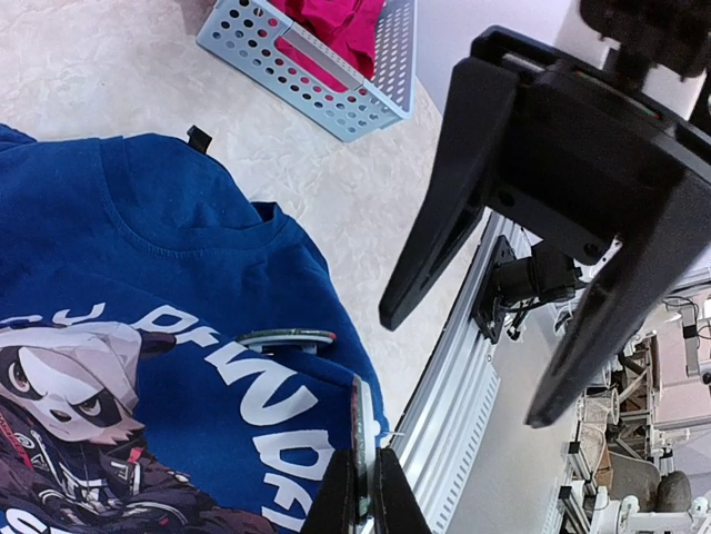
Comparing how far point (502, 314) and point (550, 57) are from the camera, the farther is point (502, 314).
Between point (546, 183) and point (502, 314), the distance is 45.7 centimeters.
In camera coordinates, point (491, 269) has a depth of 55.1 centimeters.
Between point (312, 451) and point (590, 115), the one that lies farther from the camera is point (312, 451).
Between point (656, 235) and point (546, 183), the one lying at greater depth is point (546, 183).
